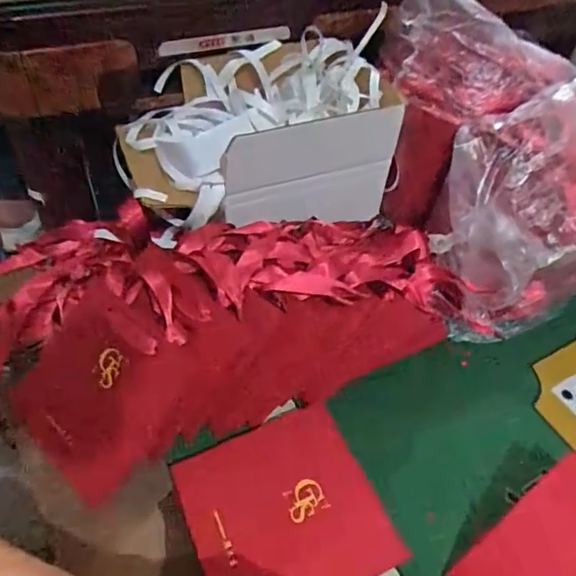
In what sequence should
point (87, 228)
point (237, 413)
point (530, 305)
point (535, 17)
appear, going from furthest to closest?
point (535, 17), point (87, 228), point (530, 305), point (237, 413)

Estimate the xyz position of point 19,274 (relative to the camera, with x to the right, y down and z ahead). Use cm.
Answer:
(-29.3, -1.5, 57.1)

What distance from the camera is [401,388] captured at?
0.532 meters

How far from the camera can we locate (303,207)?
55.5 cm

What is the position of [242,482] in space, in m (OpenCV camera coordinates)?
(-0.036, 0.157, 0.425)

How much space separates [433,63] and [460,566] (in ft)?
1.542

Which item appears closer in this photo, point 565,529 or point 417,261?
point 565,529

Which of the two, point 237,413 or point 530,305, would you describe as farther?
point 530,305

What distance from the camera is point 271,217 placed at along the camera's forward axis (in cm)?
55.1

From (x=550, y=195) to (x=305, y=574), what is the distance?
14.31 inches

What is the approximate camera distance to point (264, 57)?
1.850 ft

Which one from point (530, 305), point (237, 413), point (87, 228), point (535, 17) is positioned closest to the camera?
point (237, 413)

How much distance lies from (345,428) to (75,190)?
0.704m

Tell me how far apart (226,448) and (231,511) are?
0.173 feet

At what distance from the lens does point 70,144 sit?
858 mm

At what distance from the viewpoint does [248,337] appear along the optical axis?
1.504ft

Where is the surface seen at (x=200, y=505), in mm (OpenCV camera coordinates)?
(-69, 171, 415)

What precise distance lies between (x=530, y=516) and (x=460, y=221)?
0.272 m

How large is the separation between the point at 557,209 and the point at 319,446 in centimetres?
28.3

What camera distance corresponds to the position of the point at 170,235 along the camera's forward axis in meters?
0.564

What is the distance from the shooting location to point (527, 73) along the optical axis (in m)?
0.544

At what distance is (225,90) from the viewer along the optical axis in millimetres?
568
